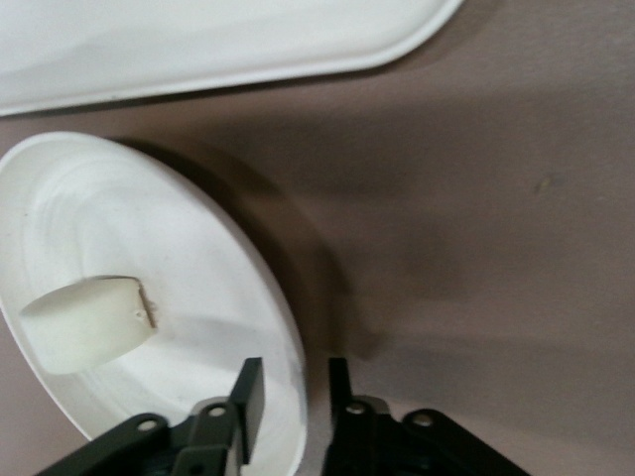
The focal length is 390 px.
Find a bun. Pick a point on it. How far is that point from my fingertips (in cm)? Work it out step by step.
Where the fingertips would meet: at (294, 379), depth ≈ 16.4 cm
Bun: at (89, 322), depth ≈ 17.9 cm
Forward = object depth - fingertip depth = 17.9 - 16.4 = 1.5 cm
Right of the fingertips ≈ -9.7 cm
Down from the fingertips ≈ -2.1 cm
Straight-line distance = sqrt(forward^2 + right^2 + down^2) = sqrt(1.5^2 + (-9.7)^2 + (-2.1)^2) = 10.0 cm
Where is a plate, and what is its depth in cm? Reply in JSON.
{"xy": [118, 219], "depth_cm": 18.7}
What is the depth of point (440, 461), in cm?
9.4
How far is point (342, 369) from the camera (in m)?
0.147
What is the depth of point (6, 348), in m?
0.304
